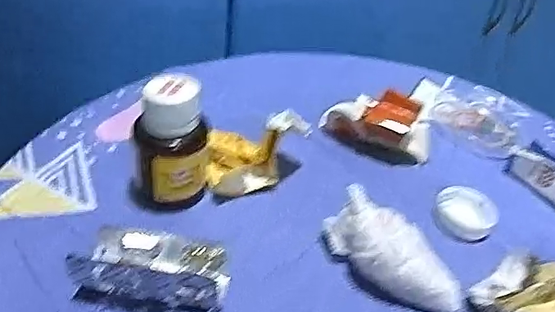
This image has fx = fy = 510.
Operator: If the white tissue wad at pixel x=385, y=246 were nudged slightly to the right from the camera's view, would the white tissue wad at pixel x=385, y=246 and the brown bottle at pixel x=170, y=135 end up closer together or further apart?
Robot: Further apart
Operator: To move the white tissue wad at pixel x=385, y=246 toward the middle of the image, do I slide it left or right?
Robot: Left
